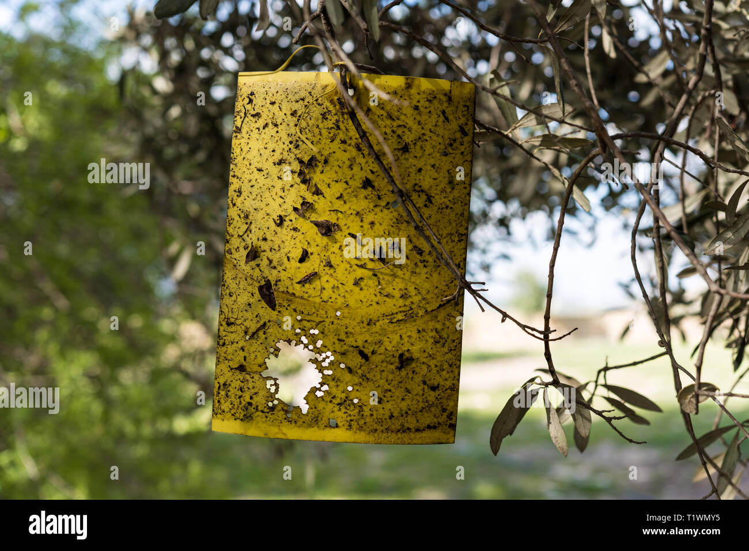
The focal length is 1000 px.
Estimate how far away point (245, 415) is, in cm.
65.5
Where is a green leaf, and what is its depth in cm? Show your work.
Location: (511, 416)
Edge pixels: (491, 452), (531, 388)
Apparent size = √((531 - 491)² + (452 - 388)²) = 75 px
True size ≈ 5.2 cm
Depth = focal length · true size / apparent size = 1000 · 5.2 / 75 = 69.3 cm
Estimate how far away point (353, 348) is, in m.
0.65
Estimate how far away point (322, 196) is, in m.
0.65
